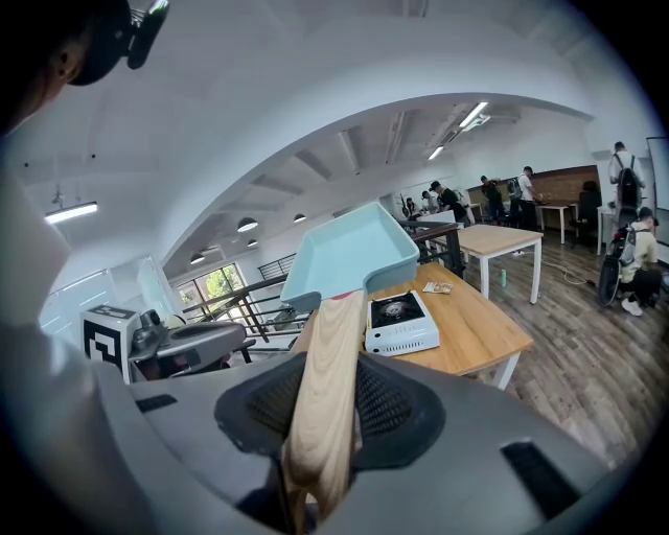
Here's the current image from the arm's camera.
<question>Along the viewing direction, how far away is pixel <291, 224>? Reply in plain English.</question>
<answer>Relative to the camera, pixel <291, 224> sits at a depth of 6.71 m.</answer>
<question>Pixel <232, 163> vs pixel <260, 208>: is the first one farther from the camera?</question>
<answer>No</answer>
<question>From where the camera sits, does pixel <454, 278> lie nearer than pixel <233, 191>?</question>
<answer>Yes</answer>
